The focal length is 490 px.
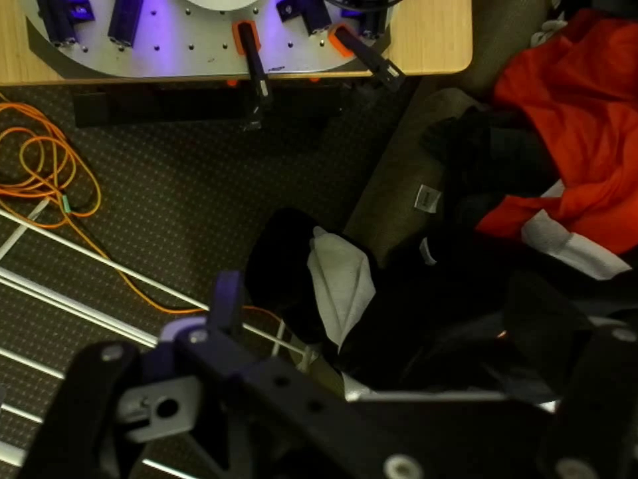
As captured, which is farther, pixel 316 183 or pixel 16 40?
pixel 316 183

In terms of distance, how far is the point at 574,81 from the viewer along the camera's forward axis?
87.8cm

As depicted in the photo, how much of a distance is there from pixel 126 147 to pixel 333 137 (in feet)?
1.832

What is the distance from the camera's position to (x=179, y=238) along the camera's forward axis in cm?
129.1

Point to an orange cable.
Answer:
(48, 150)

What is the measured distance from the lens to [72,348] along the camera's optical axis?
125.9 cm

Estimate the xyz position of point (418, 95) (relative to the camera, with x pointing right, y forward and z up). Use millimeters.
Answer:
(234, 1183, 343)

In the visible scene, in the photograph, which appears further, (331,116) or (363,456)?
(331,116)

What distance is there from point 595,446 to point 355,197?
132.6cm

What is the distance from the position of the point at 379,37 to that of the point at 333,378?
0.618 metres

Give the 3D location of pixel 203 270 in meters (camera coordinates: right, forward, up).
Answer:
(-0.318, 1.313, -0.085)

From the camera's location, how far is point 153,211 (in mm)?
1270

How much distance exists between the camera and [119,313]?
1267 millimetres

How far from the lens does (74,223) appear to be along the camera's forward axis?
1.225 m

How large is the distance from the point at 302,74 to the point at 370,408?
57.7 centimetres

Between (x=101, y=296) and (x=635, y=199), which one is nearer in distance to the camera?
(x=635, y=199)

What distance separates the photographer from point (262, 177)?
4.359ft

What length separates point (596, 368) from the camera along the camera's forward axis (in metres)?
0.100
